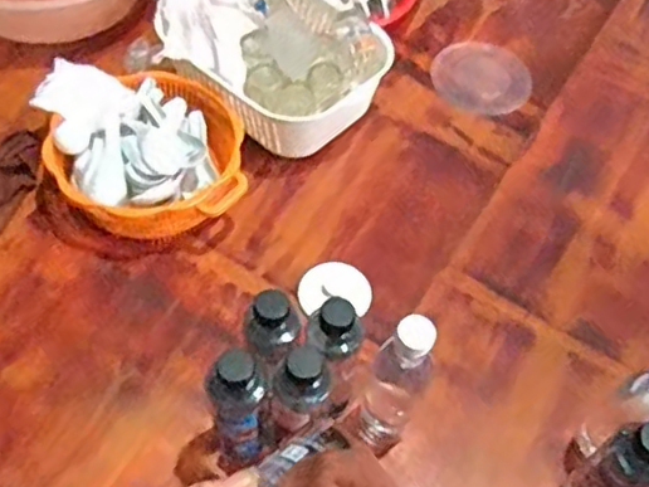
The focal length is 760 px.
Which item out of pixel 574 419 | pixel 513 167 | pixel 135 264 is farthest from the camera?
pixel 513 167

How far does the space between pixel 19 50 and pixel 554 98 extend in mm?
758

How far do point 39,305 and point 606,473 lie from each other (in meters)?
0.613

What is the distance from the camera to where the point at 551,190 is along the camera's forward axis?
97.0cm

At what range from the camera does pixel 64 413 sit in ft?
2.601

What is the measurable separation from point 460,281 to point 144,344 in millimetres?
363

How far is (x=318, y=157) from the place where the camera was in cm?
98.6

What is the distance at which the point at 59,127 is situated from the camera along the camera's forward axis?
89.0 cm

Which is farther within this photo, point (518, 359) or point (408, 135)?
point (408, 135)

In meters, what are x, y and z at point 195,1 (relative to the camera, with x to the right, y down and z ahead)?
(-0.165, -0.309, 0.986)

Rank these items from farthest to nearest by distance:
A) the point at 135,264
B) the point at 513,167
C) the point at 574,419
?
the point at 513,167 → the point at 135,264 → the point at 574,419

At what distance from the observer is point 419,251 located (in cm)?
91.4

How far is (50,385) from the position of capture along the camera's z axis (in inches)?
31.79

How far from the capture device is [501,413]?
79.4cm

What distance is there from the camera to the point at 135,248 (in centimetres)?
89.7

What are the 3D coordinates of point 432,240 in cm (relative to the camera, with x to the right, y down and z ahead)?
(13.2, -0.3, 92.4)

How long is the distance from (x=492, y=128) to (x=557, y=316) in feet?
1.037

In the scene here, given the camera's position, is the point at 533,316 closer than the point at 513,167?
Yes

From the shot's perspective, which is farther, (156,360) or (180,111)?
(180,111)

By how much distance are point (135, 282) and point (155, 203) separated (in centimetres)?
9.6

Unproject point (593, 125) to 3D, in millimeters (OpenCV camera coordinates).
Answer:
(377, -166, 1051)

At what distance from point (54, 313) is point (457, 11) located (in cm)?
75.0

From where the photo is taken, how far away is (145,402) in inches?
31.48
